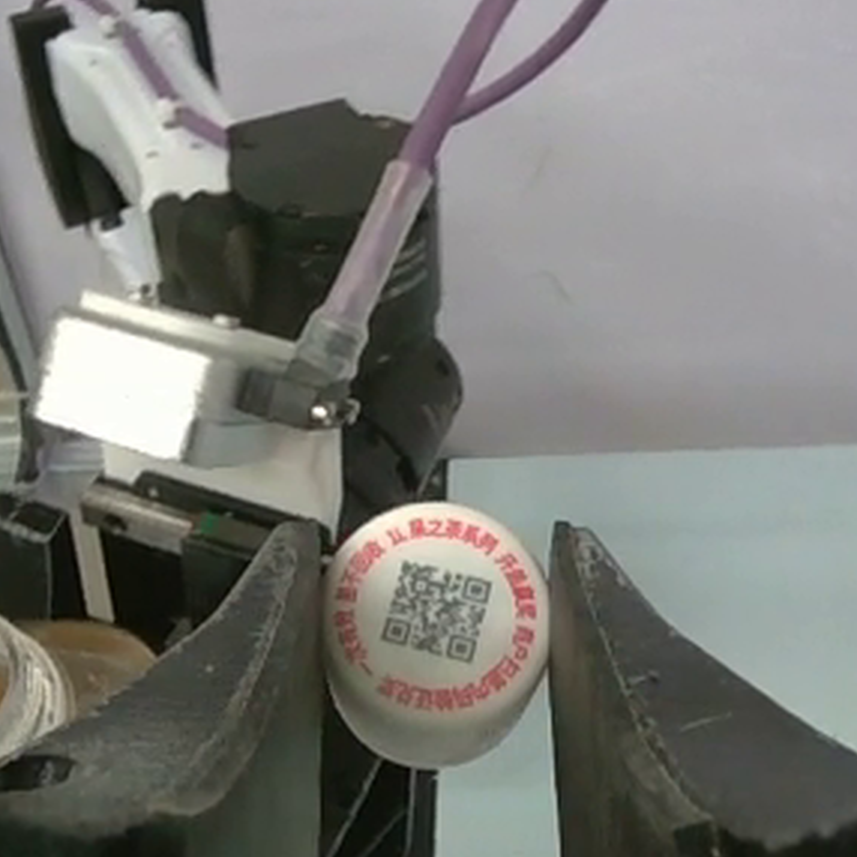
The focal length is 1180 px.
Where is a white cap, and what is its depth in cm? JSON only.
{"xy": [435, 594], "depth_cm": 13.0}
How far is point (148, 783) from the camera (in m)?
0.071
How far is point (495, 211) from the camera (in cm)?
84.8
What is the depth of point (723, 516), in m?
0.842
